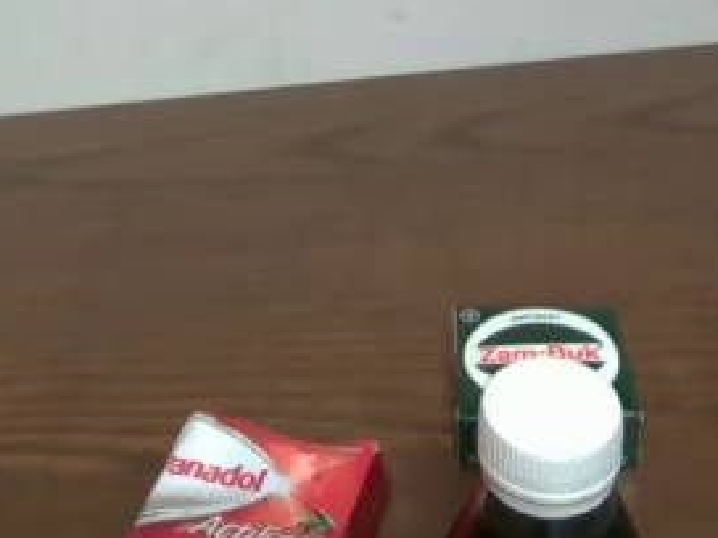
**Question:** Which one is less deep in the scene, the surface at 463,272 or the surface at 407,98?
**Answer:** The surface at 463,272.

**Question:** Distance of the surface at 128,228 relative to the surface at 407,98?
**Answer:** 213mm.

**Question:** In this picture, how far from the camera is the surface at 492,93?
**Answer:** 569mm.

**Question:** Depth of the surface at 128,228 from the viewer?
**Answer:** 476mm.

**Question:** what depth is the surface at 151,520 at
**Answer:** 263mm.

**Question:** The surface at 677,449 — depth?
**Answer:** 318mm.

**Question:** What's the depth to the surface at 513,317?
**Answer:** 342mm.

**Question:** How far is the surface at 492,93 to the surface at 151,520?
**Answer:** 392mm.

